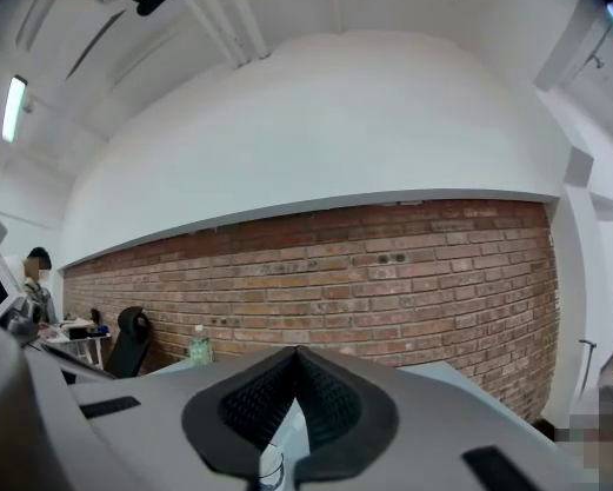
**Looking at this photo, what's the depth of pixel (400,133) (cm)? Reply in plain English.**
Roughly 67.9 cm from the viewpoint.

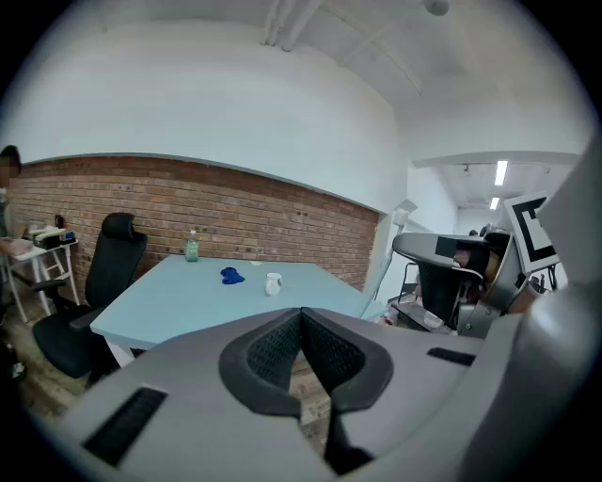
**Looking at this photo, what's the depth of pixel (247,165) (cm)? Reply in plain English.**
Roughly 89.4 cm from the viewpoint.

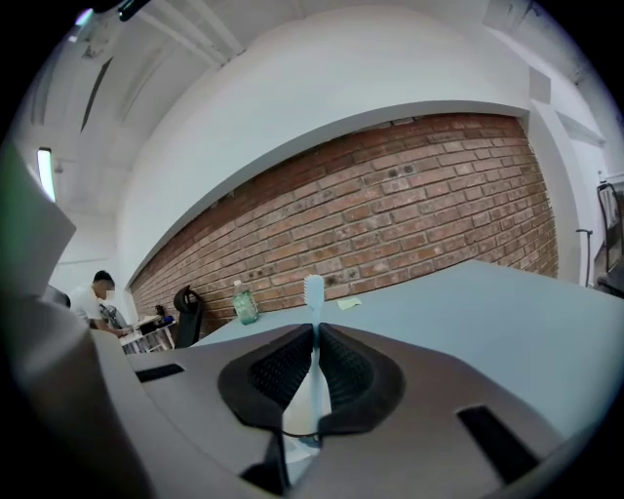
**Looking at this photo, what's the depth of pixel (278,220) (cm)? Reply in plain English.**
Roughly 69.6 cm from the viewpoint.

